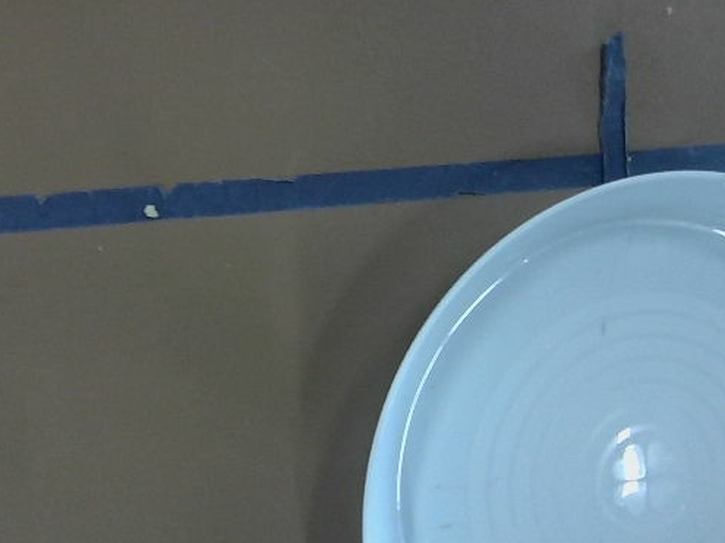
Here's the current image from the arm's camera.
- Is the surface at (322,147) more distant from the camera than 30 centimeters? Answer yes or no.
- no
- What distance is the surface at (38,229) from the camera at?
- 17.0 centimeters
- What distance is the surface at (492,231) from the camera at?
- 19.4 centimeters
- What is the Euclidean distance between the surface at (97,54) and the surface at (492,231)?
- 11.6 centimeters
- For this image, determine the depth of the surface at (72,196).
- 17.1 centimeters
- How far away from the viewer does the surface at (223,100) sit?
- 17.6 centimeters
- At what distance from the camera does the surface at (97,54) appear?
- 16.7 centimeters
- Give me the range from the camera to the surface at (368,171).
- 18.5 centimeters
